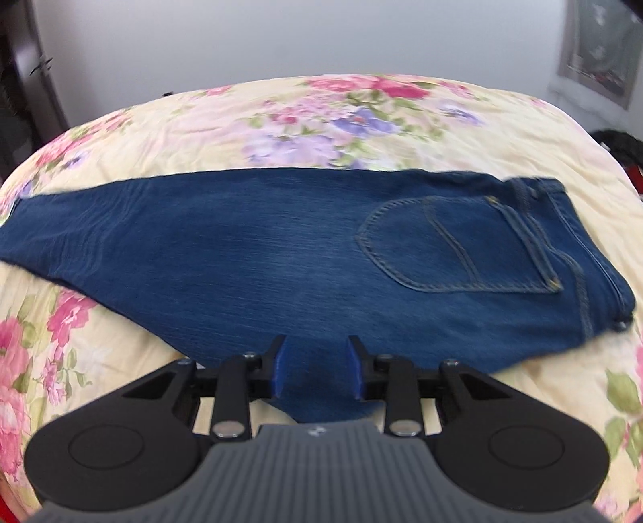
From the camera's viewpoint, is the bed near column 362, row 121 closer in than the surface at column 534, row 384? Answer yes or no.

no

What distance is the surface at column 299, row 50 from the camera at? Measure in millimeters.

roughly 1420 millimeters

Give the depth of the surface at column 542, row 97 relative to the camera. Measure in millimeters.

roughly 1324 millimeters

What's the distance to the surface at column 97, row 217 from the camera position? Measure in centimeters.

roughly 35.9 centimeters

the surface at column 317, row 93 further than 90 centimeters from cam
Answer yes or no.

no

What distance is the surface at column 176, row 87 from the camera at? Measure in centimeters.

roughly 163.7 centimeters

